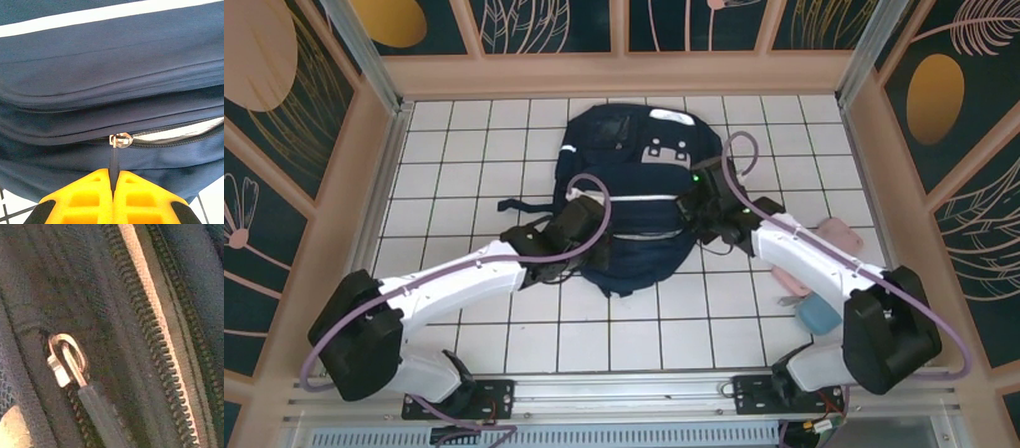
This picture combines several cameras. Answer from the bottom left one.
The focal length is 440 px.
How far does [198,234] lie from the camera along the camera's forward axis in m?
0.108

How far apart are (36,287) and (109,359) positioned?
23 mm

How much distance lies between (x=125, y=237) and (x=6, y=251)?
0.089ft

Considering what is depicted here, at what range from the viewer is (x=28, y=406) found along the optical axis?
87 millimetres

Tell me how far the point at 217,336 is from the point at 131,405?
0.029 m

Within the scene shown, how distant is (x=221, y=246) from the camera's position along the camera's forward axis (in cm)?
11.7

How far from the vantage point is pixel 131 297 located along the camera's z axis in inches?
3.81

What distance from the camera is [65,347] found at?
90mm

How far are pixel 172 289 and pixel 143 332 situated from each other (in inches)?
0.56

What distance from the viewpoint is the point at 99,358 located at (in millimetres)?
97

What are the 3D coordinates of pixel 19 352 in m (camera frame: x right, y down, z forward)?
(-0.020, 0.003, 0.091)

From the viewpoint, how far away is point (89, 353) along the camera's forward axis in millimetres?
96

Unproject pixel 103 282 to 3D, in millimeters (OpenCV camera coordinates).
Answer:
(-2, -12, 98)

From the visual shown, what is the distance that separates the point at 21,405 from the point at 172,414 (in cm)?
3.2

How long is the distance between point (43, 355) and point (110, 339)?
1.6cm

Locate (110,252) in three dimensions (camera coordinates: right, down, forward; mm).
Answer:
(-1, -18, 97)

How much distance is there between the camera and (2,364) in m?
0.093

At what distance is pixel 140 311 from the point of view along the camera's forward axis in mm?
97
